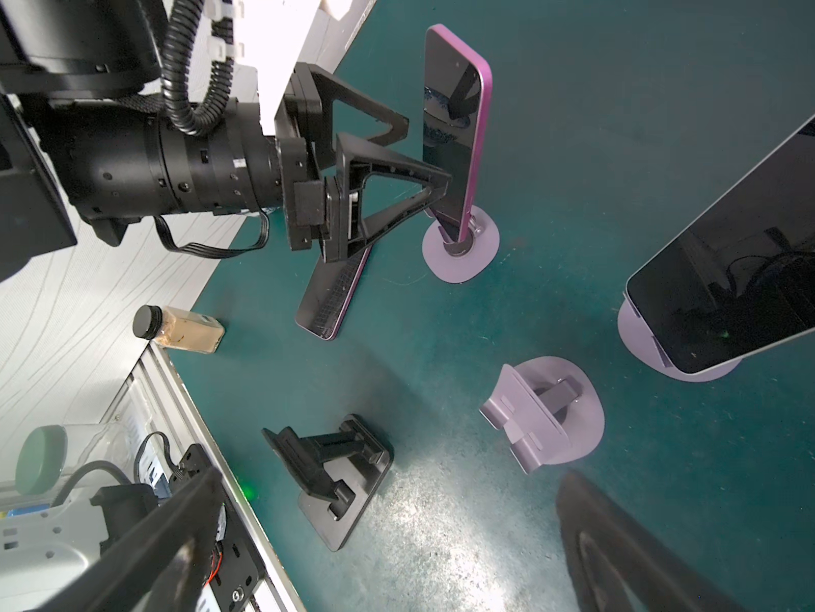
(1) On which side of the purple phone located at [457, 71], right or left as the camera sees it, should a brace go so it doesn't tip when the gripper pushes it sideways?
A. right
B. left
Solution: A.
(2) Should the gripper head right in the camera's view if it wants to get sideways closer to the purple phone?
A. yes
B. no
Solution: A.
